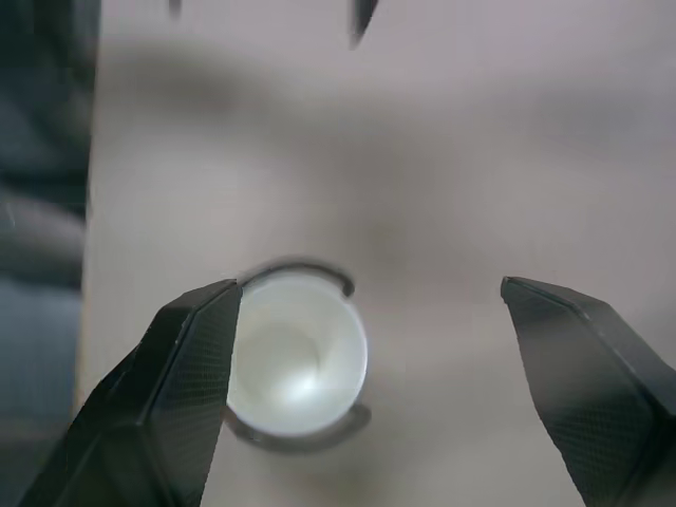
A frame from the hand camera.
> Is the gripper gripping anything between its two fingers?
No, the fingers are open.
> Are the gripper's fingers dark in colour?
Yes, they are black.
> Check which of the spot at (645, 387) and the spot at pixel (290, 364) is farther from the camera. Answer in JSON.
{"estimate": "spot at pixel (290, 364)"}
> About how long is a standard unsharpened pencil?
A standard unsharpened pencil is about 19 centimetres long.
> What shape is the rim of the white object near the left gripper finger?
The rim of the white object is round.
